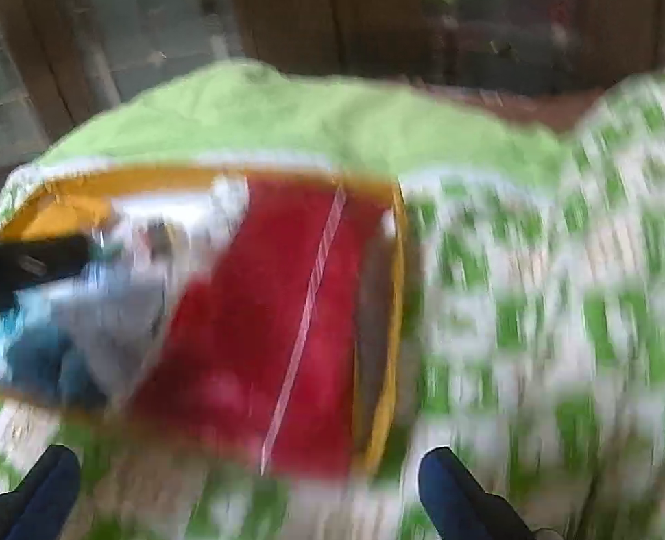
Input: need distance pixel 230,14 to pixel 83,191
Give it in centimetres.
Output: 76.8 cm
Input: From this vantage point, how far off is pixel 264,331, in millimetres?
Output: 163 mm
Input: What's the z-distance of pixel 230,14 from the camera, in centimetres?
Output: 84.5 cm
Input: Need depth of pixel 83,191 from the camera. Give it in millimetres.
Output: 300 mm
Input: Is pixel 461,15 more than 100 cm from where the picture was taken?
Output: No
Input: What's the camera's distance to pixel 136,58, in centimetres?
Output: 95.5 cm
